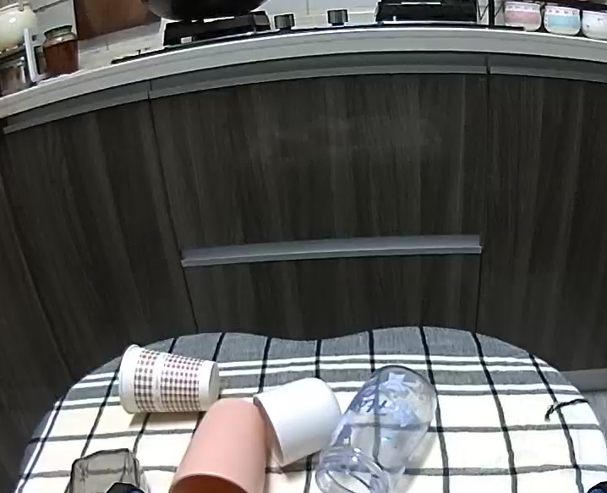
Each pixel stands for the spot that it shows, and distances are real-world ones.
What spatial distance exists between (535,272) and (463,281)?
0.497 feet

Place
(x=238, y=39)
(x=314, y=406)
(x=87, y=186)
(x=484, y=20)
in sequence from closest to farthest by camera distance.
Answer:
(x=314, y=406) → (x=238, y=39) → (x=87, y=186) → (x=484, y=20)

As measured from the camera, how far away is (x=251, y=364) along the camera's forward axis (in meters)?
0.591

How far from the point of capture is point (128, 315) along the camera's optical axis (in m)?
1.121

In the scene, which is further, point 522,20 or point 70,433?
point 522,20

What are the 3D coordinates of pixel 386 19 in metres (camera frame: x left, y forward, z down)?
(-0.157, 0.998, -0.475)

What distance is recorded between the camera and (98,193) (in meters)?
1.005

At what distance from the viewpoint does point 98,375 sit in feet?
1.995

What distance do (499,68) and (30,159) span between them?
0.920 m

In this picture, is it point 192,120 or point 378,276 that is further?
point 378,276

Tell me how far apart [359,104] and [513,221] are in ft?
1.200

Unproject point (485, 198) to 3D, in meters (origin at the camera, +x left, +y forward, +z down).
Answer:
(-0.336, 0.931, -0.097)

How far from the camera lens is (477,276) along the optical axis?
99.9 centimetres

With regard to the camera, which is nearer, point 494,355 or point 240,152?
point 494,355

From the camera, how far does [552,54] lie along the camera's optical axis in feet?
2.573

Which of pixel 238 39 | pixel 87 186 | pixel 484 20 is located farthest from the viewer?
pixel 484 20

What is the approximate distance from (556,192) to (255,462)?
0.783m

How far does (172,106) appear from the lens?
918 mm

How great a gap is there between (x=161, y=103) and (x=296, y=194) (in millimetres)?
306

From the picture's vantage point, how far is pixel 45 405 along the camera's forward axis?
1094 millimetres

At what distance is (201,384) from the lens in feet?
1.639

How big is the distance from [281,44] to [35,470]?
0.719 m

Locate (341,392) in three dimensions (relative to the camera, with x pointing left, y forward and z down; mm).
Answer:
(-39, 526, 152)
